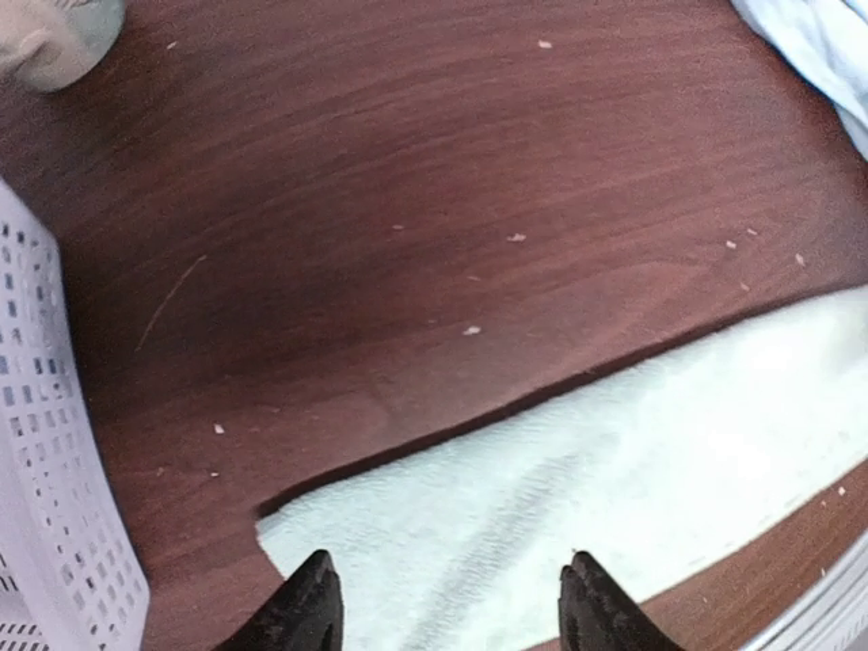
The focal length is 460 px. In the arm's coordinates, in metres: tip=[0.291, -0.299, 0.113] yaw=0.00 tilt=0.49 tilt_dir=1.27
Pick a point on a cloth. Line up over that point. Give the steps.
Cloth: at (665, 464)
Where the gripper would land: (413, 469)
Error right in the picture ≈ 0.127 m
Error up in the picture ≈ -0.006 m
Picture right, in the arm's axes = (cos(yaw), sin(yaw)) = (cos(0.00), sin(0.00)) = (1.000, 0.000)
Picture up, in the arm's axes = (-sin(yaw), cos(yaw)) = (0.000, 1.000)
Move = error right × picture right + error up × picture up = 0.127 × (1.000, 0.000) + (-0.006) × (0.000, 1.000) = (0.127, -0.006) m
New position = tip + move = (0.291, -0.299) + (0.127, -0.006) = (0.418, -0.305) m
Length of the move = √(0.127² + (-0.006)²) = 0.127 m
Already lined up (within 0.02 m)? 0.127 ≥ 0.02, so no
